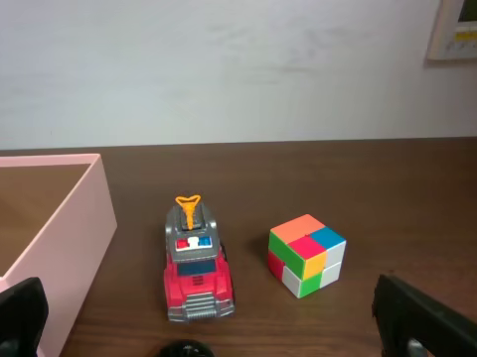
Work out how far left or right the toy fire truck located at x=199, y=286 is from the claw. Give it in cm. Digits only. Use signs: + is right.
-0.3

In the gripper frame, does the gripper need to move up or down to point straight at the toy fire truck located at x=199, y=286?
down

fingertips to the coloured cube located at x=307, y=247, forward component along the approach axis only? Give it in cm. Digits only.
16.2

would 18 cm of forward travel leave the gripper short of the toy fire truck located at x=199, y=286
Nope

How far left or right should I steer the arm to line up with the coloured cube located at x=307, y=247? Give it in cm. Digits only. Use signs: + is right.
9.3

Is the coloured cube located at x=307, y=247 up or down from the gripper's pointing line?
down

